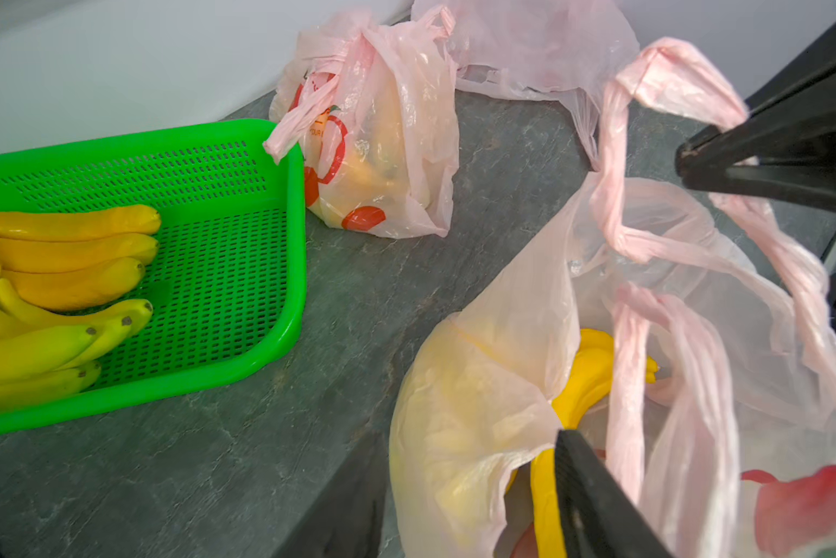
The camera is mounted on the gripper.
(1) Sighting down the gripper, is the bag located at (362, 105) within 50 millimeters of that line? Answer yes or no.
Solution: no
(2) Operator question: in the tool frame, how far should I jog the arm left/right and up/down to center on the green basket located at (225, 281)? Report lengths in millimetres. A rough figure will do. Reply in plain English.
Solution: It's 271 millimeters left and 133 millimeters down in the gripper's frame.
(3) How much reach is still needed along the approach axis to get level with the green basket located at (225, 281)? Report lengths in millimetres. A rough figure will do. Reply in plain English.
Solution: 292 millimeters in the pointing direction.
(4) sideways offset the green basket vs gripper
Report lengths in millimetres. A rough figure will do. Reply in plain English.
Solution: Something like 271 millimeters left.
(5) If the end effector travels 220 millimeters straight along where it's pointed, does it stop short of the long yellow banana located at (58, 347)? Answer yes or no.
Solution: no
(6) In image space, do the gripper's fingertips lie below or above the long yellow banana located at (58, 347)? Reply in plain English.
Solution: The gripper's fingertips appear below the long yellow banana located at (58, 347) in the picture.
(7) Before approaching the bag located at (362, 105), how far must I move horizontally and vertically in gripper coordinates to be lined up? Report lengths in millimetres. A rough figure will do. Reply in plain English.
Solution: The alignment correction needed for the bag located at (362, 105) in the tool frame is 104 millimeters left and 39 millimeters up.
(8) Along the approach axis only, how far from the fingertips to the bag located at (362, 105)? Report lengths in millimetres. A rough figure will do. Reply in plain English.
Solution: Approx. 340 millimeters.
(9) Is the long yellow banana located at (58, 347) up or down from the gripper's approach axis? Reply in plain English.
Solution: The gripper should go down.
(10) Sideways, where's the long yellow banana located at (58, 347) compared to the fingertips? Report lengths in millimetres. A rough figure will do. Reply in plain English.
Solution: My estimate is 321 millimeters left.
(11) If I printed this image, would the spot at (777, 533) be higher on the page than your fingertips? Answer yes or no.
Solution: No.
